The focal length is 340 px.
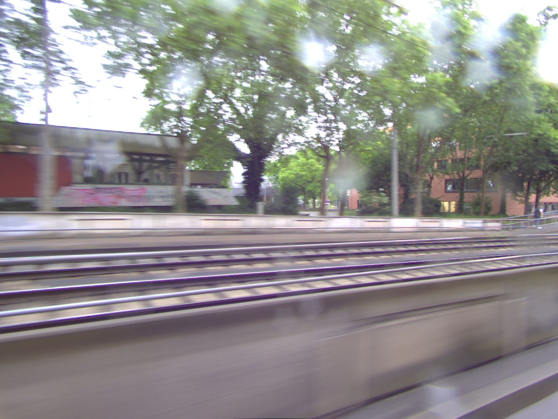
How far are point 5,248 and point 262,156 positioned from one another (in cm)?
2478

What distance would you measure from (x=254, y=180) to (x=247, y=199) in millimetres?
1833

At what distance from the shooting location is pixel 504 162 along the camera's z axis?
34.1 metres

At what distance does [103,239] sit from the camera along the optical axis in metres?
11.4

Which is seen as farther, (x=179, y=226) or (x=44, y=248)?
(x=179, y=226)

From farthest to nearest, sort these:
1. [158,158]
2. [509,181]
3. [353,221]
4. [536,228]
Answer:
[509,181]
[158,158]
[536,228]
[353,221]

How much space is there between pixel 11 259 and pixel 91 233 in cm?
185

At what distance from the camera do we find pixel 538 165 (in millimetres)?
32507

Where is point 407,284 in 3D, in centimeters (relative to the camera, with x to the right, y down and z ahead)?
(282, 158, 750)

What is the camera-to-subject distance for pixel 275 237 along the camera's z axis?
13356 mm

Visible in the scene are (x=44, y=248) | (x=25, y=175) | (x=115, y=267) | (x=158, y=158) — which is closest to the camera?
(x=115, y=267)

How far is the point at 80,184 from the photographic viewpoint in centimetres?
2258

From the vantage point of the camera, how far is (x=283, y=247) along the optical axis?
12.0 metres

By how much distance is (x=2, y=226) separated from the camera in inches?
391

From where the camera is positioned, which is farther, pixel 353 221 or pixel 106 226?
pixel 353 221

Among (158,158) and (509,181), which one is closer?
(158,158)

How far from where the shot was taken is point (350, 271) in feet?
28.5

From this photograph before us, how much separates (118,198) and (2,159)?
6741mm

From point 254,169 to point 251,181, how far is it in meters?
1.13

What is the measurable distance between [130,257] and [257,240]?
4622mm

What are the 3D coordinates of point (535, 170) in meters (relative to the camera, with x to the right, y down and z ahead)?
(25.43, -3.65, 34.12)

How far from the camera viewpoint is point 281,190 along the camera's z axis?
33.3 m

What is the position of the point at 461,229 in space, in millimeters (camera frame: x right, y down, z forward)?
(9723, 1033, 18267)
